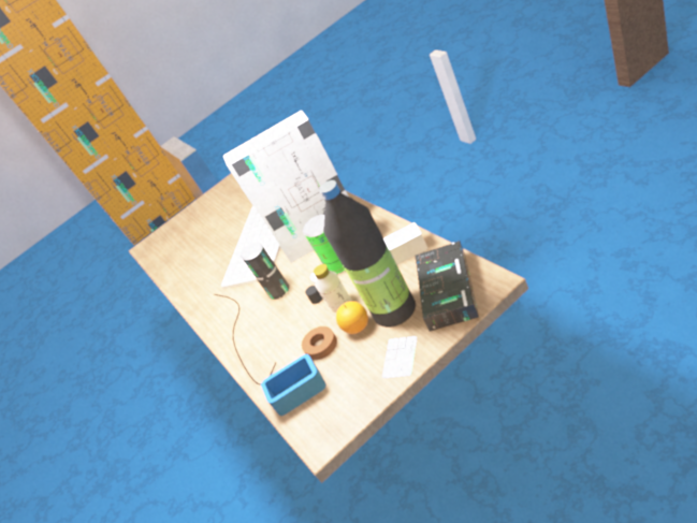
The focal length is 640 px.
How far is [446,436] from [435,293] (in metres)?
0.672

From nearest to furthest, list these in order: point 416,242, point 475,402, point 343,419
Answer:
1. point 343,419
2. point 416,242
3. point 475,402

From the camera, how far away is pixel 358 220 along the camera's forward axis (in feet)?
3.515

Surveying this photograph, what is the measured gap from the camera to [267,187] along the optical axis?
1.376 meters

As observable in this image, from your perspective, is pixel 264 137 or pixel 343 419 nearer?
pixel 343 419

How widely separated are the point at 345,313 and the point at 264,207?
335 mm

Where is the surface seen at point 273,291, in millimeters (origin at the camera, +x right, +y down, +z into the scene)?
(-163, 65, 1397)

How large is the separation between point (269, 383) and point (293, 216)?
0.408 metres

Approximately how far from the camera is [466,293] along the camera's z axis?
114.5 centimetres

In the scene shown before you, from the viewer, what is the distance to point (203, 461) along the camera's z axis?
6.539 feet

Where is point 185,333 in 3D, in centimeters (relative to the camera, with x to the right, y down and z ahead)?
(-63.8, 28.1, 251.3)

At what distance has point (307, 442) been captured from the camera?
3.599ft

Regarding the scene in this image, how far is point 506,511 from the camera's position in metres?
1.494

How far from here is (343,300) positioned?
4.225 ft

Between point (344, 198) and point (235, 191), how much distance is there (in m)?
0.864

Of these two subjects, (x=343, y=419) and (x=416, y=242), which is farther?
(x=416, y=242)

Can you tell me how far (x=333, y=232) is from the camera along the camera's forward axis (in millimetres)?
1079
